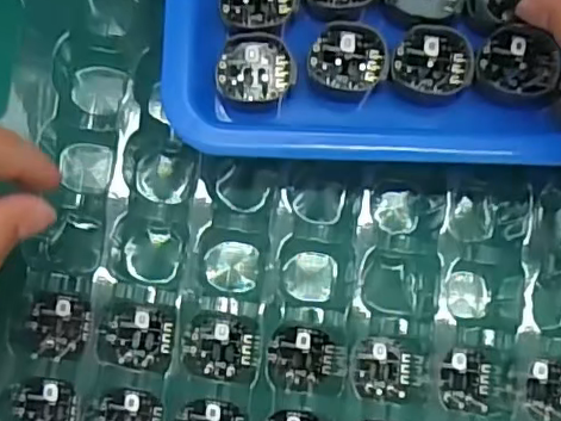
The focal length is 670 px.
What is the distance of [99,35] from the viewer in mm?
287

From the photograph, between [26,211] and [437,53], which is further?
[437,53]

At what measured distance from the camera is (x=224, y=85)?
24.3 cm

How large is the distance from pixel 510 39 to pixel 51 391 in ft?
0.701

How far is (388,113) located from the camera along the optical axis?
258 millimetres

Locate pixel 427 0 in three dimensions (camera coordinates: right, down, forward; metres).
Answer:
(0.054, -0.077, 0.254)

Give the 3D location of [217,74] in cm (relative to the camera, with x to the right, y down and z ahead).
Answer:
(-2.3, -4.9, 24.1)

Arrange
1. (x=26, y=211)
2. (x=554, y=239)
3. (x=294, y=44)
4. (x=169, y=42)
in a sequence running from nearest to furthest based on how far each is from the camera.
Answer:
(x=26, y=211)
(x=169, y=42)
(x=294, y=44)
(x=554, y=239)

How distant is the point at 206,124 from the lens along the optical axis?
0.758ft

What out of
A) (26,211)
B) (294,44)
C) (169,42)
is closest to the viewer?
(26,211)

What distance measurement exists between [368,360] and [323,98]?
10.2 centimetres

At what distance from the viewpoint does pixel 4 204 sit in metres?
0.187

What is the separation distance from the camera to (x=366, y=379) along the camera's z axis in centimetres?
25.8

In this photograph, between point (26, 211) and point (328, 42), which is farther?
point (328, 42)

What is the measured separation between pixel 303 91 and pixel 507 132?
0.078 meters

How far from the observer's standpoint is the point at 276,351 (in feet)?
0.845

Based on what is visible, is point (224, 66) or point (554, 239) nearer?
point (224, 66)

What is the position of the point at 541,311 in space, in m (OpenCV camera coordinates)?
(0.104, 0.041, 0.273)

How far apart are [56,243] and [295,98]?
10.9 centimetres

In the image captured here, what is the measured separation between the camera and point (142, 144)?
26.5cm

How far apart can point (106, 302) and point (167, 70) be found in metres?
0.086

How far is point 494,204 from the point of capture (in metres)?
0.274

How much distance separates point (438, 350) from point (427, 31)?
0.375 ft
